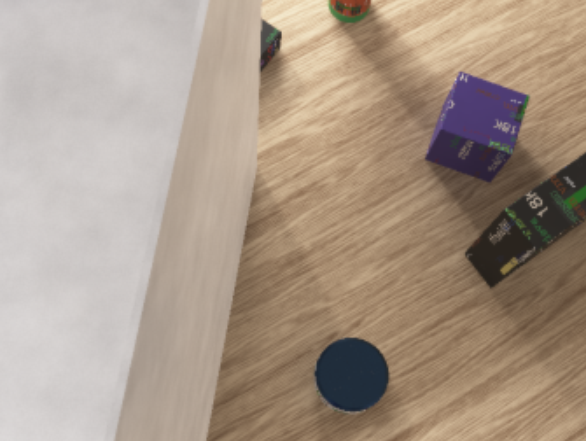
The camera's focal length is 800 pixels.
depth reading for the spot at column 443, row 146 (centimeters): 98.2
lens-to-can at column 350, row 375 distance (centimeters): 90.1
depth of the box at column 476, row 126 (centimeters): 95.2
